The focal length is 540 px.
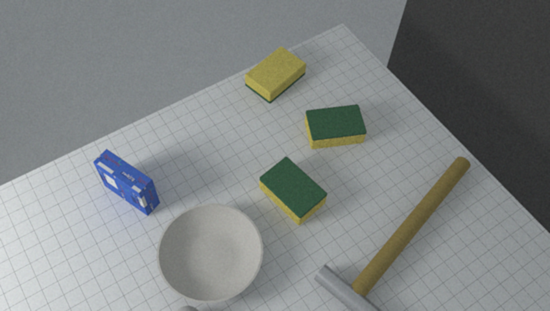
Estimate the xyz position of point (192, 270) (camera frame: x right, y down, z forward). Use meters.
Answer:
(-0.115, 0.160, 0.755)

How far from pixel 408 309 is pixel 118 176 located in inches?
17.21

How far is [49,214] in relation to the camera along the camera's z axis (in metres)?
0.798

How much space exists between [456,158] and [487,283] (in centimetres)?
19.7

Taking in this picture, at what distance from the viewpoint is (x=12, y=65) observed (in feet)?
7.078

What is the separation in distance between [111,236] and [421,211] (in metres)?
0.450

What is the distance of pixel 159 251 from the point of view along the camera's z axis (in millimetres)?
741

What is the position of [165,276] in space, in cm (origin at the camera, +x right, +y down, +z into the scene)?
(-14.6, 16.2, 72.6)

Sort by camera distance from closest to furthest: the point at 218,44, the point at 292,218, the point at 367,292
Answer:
the point at 367,292
the point at 292,218
the point at 218,44

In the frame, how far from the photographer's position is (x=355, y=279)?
2.441 ft

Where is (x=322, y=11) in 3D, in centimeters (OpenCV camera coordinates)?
(20.8, -62.8, 236.5)

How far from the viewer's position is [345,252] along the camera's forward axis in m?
0.780

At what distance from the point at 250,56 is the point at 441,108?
116.9 cm

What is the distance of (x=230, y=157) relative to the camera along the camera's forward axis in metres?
0.858

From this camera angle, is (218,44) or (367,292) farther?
(218,44)

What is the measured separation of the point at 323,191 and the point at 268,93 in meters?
0.201

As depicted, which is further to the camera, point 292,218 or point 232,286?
point 292,218

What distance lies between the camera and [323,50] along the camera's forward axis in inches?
38.74

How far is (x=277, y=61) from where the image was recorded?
929 millimetres

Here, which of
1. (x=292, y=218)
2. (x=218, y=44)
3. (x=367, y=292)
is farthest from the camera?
(x=218, y=44)

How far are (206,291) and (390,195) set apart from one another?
0.311 m

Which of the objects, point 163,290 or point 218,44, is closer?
point 163,290

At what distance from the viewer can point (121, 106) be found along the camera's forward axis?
6.774ft
